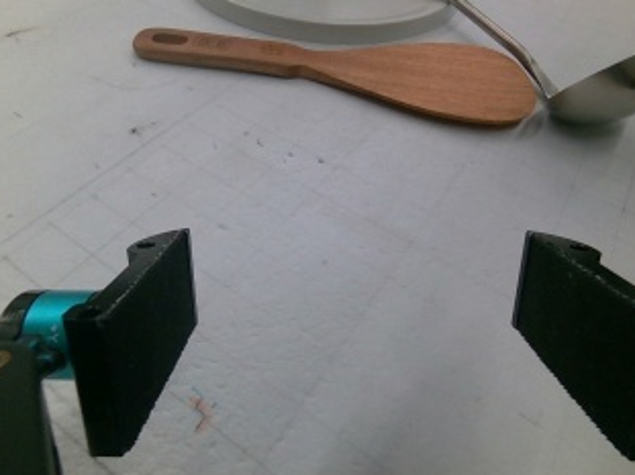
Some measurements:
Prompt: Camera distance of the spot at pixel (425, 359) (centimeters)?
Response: 15.0 cm.

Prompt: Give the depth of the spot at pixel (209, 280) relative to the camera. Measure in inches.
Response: 6.4 in.

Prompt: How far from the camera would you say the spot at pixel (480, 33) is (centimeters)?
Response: 29.9 cm.

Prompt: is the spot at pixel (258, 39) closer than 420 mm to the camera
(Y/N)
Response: Y.

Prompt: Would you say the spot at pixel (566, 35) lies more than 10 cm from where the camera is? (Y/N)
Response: Y.

